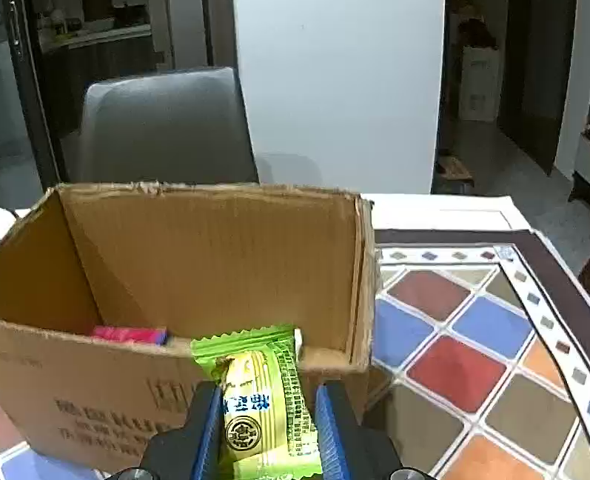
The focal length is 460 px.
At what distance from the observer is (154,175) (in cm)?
98.0

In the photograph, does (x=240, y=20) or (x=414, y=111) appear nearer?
(x=240, y=20)

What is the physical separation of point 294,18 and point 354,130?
38.5cm

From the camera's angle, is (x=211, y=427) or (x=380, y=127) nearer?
(x=211, y=427)

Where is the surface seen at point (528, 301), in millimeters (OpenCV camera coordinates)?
(243, 60, 429)

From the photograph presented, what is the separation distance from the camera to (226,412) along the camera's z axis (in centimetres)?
10.9

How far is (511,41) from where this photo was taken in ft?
9.25

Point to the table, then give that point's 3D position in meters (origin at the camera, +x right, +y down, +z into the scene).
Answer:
(463, 354), at (0.147, 0.097, 0.371)

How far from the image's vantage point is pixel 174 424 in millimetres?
207

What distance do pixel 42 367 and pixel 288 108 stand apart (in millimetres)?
1212

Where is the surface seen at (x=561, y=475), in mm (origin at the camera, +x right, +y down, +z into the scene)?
(198, 166, 260)

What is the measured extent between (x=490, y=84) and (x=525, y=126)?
0.48 metres

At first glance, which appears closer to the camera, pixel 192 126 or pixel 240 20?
pixel 192 126

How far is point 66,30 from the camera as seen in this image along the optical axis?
123.25 inches

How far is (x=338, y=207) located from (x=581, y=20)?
2.54 meters

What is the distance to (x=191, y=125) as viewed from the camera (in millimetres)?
968

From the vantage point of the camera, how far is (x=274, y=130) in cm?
135.8

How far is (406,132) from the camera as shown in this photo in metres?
1.36

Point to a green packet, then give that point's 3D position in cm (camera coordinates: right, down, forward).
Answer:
[263, 406], at (-0.8, 4.3, 11.2)
